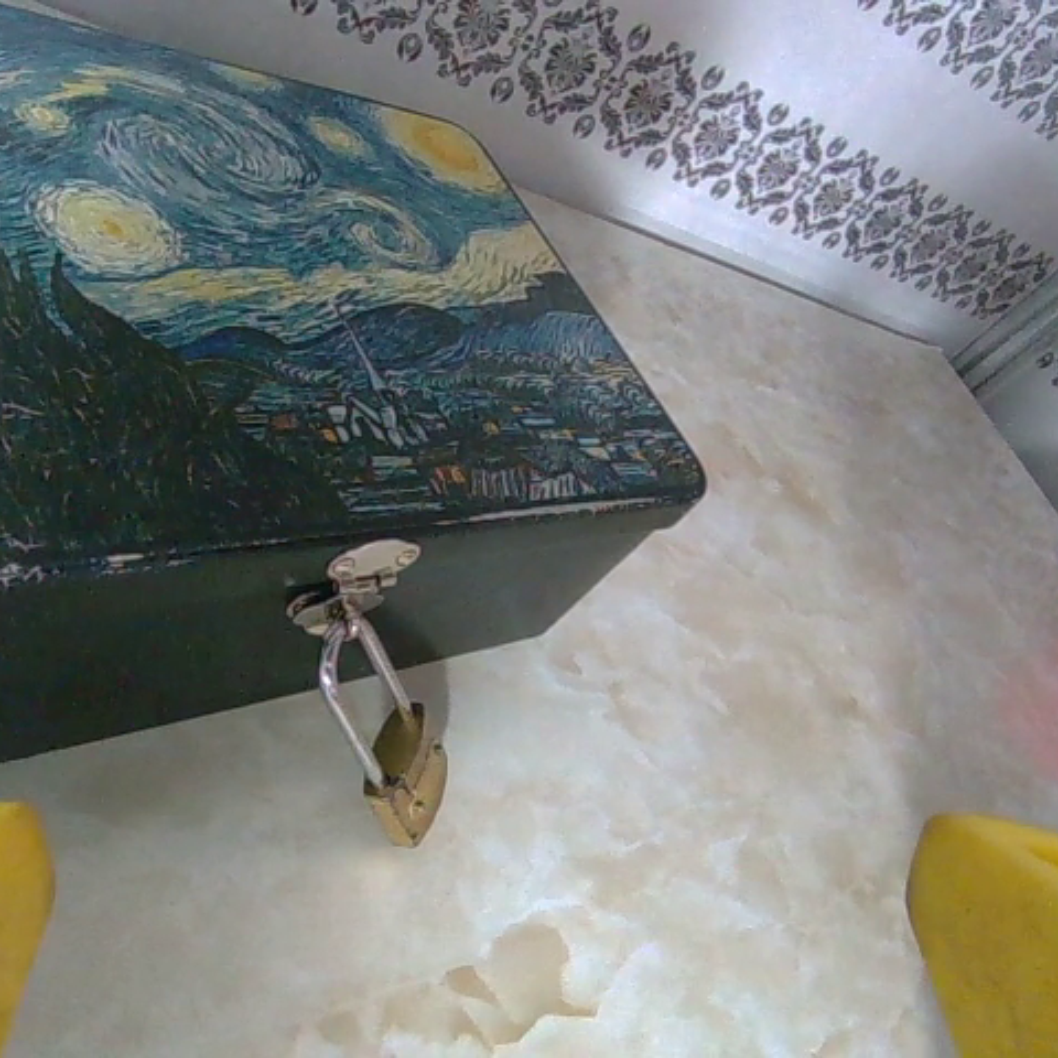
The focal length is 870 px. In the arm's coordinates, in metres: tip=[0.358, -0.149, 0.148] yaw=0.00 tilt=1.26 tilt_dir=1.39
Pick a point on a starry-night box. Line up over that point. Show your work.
Starry-night box: at (186, 362)
Spot straight below the gripper: below the image
Error right in the image ≈ -0.046 m
Error up in the image ≈ 0.112 m
Image right, in the arm's axes = (cos(yaw), sin(yaw)) = (cos(0.00), sin(0.00)) = (1.000, 0.000)
Image up, in the arm's axes = (-sin(yaw), cos(yaw)) = (0.000, 1.000)
Move = error right × image right + error up × image up = -0.046 × (1.000, 0.000) + 0.112 × (0.000, 1.000) = (-0.046, 0.112) m
Target = tip + move = (0.358, -0.149) + (-0.046, 0.112) = (0.312, -0.037) m
Length of the move = √((-0.046)² + 0.112²) = 0.121 m
Lined up before the move (within 0.02 m)? 0.121 ≥ 0.02, so no
